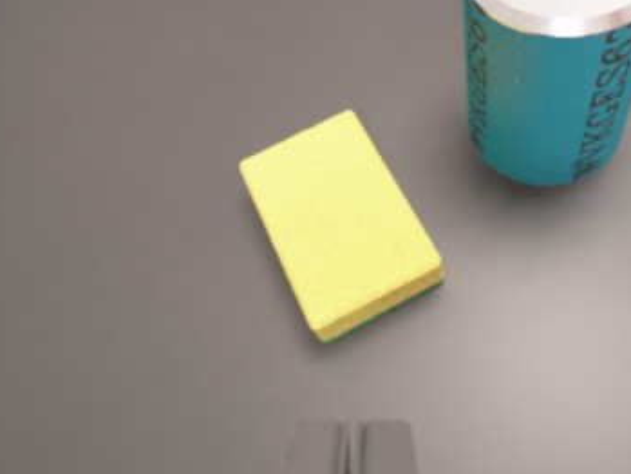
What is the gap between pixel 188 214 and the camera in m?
0.33

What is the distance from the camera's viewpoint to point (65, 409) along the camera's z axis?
0.30 meters

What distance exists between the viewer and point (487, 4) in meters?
0.21

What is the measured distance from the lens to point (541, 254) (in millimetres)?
280

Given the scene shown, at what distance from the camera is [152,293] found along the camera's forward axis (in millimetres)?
317

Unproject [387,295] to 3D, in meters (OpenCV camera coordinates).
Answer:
(0.030, 0.024, 0.266)

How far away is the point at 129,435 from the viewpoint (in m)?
0.29

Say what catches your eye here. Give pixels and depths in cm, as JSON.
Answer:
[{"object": "sponge", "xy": [340, 228], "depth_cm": 27.8}, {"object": "can", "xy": [559, 29], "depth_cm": 19.9}]

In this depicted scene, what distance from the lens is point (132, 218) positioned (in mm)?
339

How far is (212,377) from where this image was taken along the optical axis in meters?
0.29
